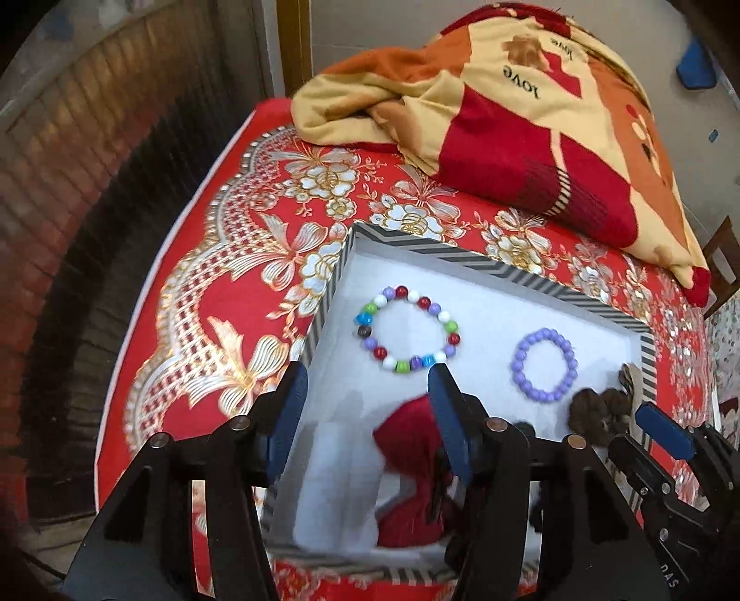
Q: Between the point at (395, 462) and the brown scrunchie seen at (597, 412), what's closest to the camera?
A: the point at (395, 462)
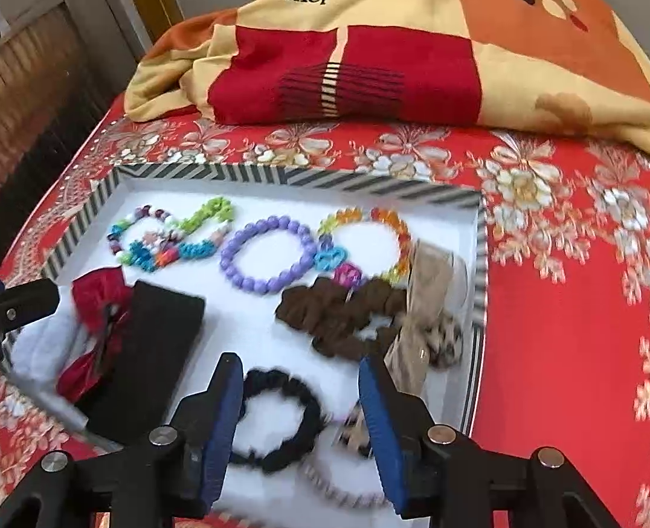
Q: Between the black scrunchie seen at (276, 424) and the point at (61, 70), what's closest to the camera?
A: the black scrunchie seen at (276, 424)
